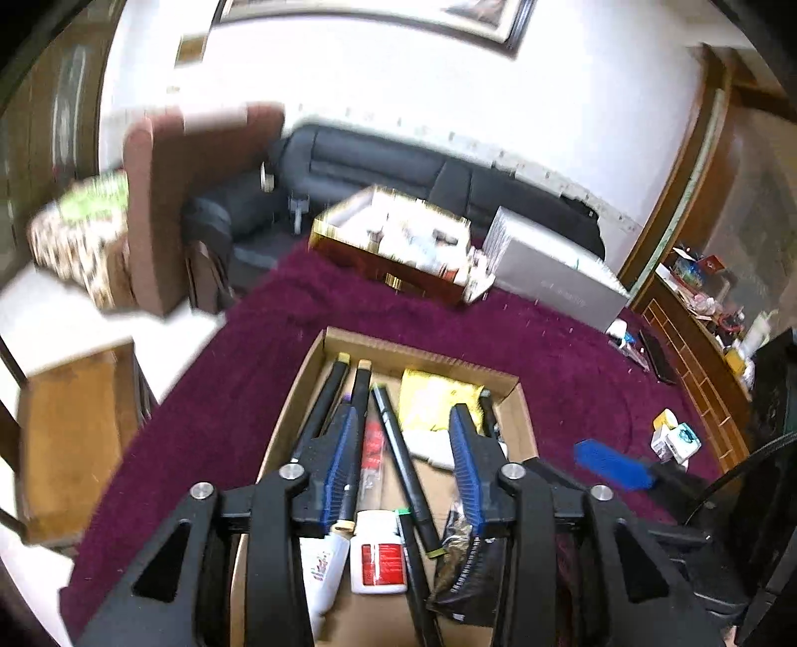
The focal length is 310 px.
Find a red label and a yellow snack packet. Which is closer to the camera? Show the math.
Red label: pixel (383, 565), depth: about 14.1 cm
Yellow snack packet: pixel (427, 396), depth: about 26.0 cm
Comparison: 14.1 < 26.0
Answer: red label
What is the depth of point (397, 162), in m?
1.287
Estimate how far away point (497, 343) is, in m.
0.398
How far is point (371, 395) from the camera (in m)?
0.249
